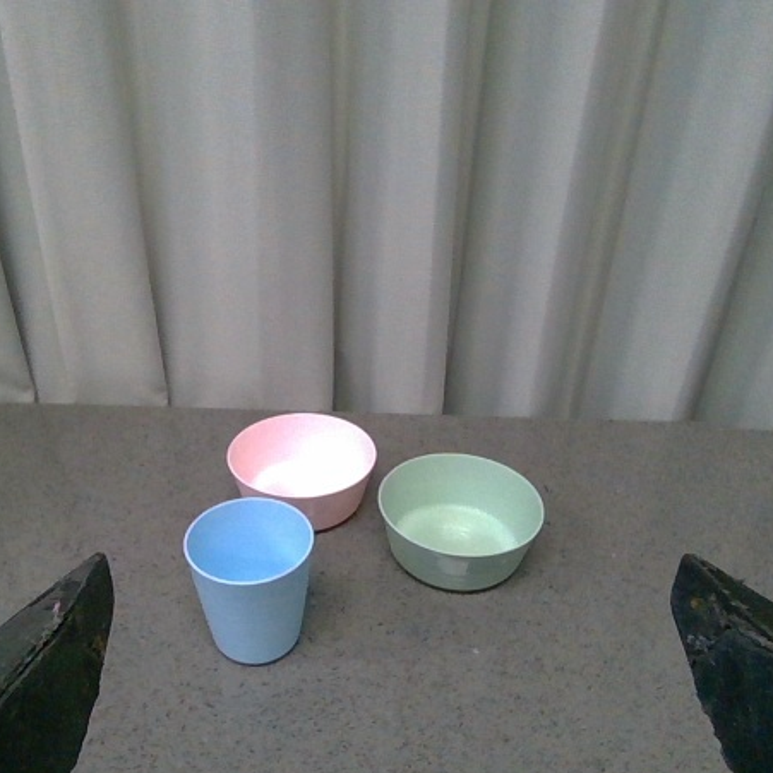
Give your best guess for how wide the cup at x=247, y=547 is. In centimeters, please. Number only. 6.5
